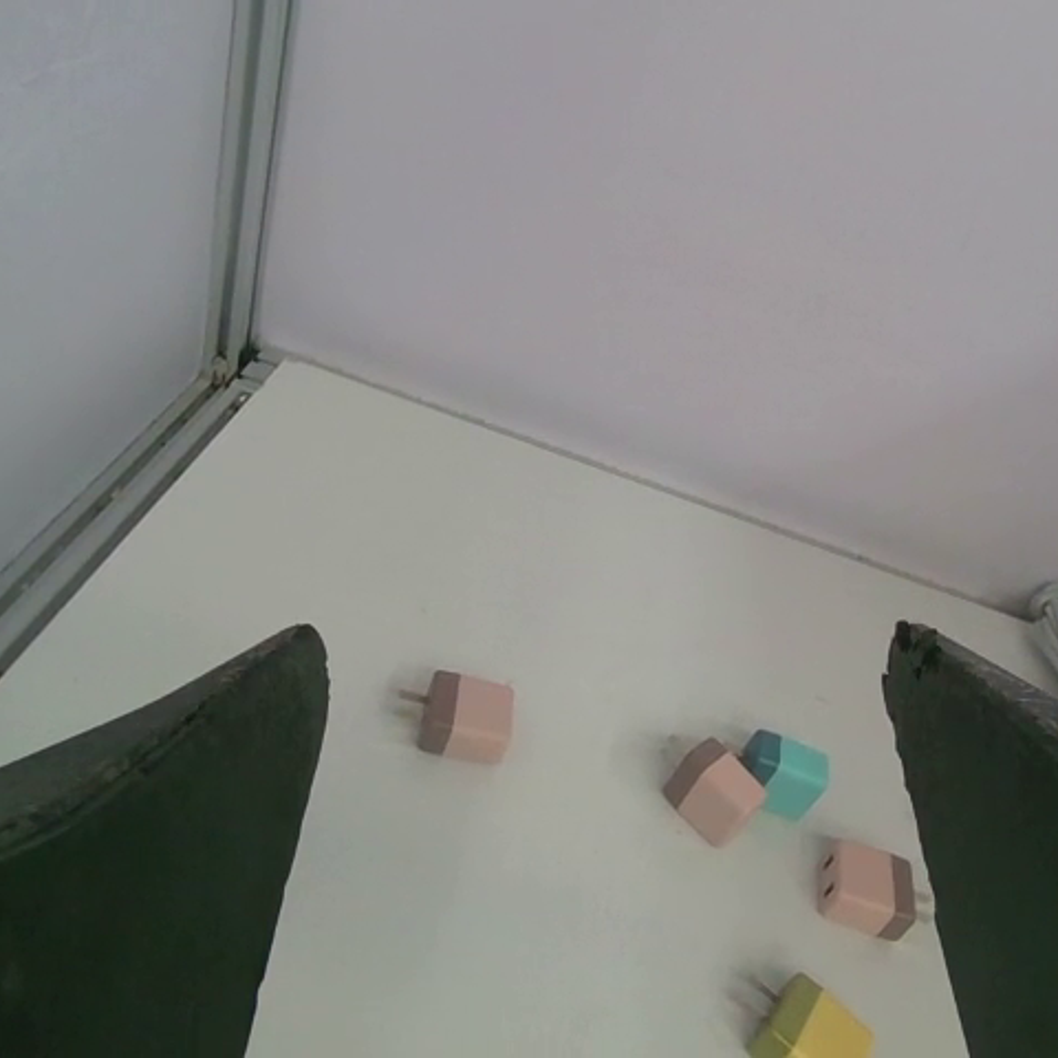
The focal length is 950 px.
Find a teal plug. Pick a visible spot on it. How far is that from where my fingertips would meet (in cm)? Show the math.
Where the fingertips would meet: pixel (605, 646), depth ≈ 14.9 cm
Teal plug: pixel (787, 765), depth ≈ 53.3 cm
Ahead = object depth - fingertip depth = 53.3 - 14.9 = 38.4 cm
Right of the fingertips ≈ 9.9 cm
Down from the fingertips ≈ 11.3 cm
Distance = √(ahead² + right² + down²) = √(38.4² + 9.9² + 11.3²) = 41.2 cm
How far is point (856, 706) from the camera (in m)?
0.651
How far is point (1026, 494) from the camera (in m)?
0.766
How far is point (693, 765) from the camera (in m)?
0.518
